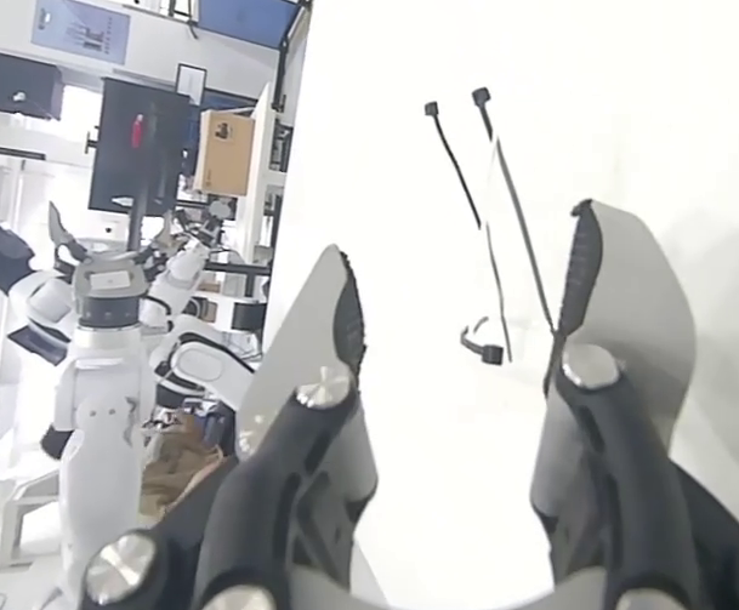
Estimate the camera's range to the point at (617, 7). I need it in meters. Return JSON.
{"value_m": 0.159}
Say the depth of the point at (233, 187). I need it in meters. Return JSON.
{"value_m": 2.097}
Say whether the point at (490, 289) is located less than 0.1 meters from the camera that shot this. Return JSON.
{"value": false}
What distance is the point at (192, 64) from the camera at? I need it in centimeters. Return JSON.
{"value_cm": 544.7}
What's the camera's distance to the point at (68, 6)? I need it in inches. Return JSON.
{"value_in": 200.2}
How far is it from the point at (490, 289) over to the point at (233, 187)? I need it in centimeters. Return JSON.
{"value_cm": 198.9}
